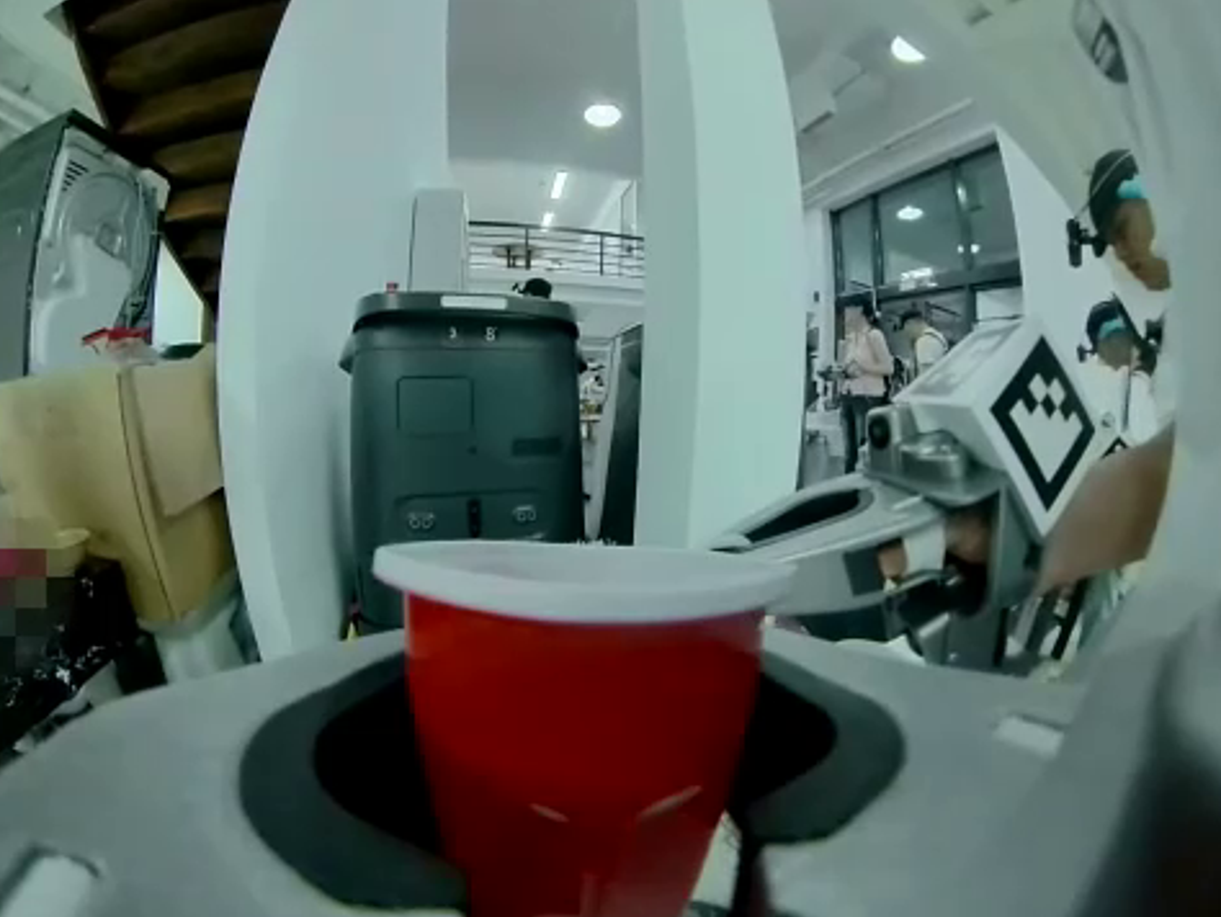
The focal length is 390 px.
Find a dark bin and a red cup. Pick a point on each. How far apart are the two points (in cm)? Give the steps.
Dark bin: pixel (467, 446), depth ~ 81.7 cm
Red cup: pixel (573, 745), depth ~ 6.3 cm
Offset in the image plane ~ 24.8 cm
Depth offset = 81.7 - 6.3 = 75.4 cm
Distance = sqrt(offset in the image plane**2 + depth offset**2) = sqrt(24.8**2 + 75.4**2) = 79.4 cm
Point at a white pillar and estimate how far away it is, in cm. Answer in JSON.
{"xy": [361, 248], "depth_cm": 112.0}
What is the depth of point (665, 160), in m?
0.612
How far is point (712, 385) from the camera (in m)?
0.559
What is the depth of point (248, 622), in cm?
89.5
